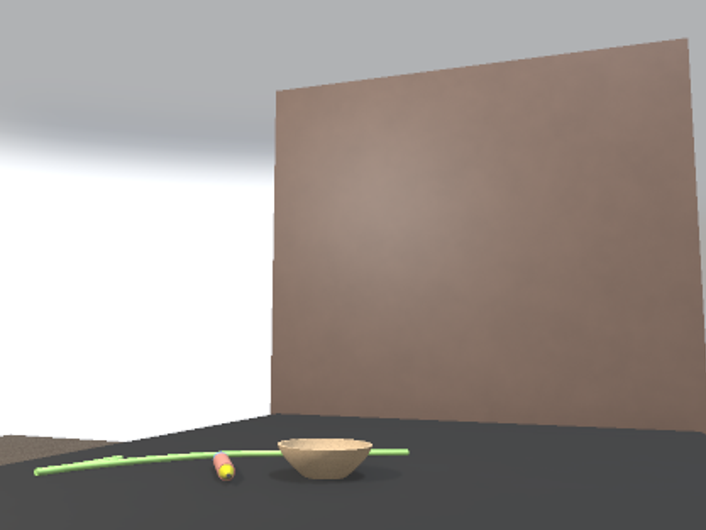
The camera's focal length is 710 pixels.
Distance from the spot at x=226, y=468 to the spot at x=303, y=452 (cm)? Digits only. 6.5
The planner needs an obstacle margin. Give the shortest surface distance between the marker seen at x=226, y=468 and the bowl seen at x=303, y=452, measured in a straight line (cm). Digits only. 4.2
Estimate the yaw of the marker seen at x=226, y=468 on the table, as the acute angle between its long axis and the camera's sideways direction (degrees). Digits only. 75
